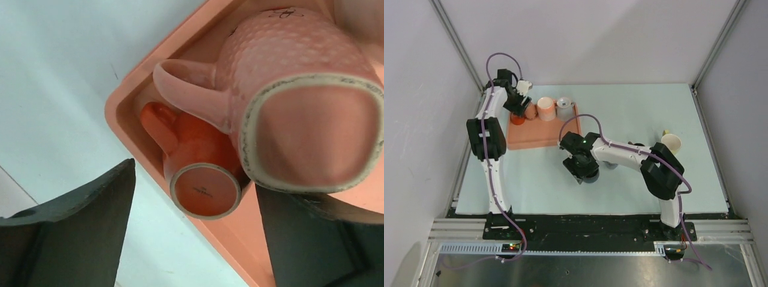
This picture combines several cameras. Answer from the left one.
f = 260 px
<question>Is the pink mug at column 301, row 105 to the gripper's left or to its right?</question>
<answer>Right.</answer>
